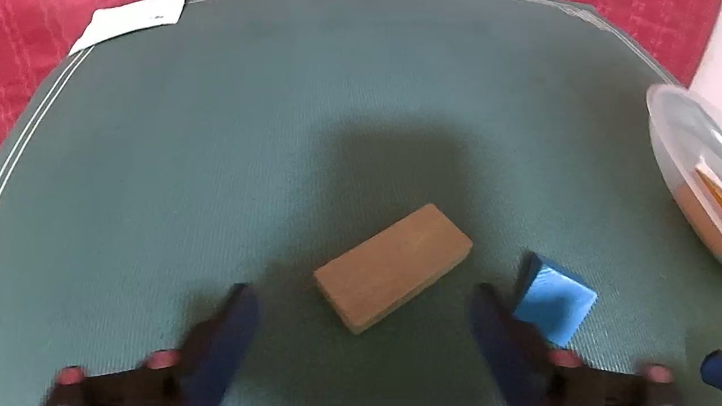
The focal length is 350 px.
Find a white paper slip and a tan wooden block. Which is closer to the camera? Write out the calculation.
White paper slip: pixel (133, 20), depth ~ 30.3 cm
Tan wooden block: pixel (392, 267), depth ~ 12.8 cm
Comparison: 12.8 < 30.3
Closer: tan wooden block
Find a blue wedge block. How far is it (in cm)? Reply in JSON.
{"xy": [555, 297], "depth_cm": 12.6}
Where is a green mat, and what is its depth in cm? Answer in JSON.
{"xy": [306, 111], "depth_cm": 20.8}
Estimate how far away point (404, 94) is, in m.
0.225
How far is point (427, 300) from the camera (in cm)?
13.7
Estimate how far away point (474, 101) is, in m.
0.227
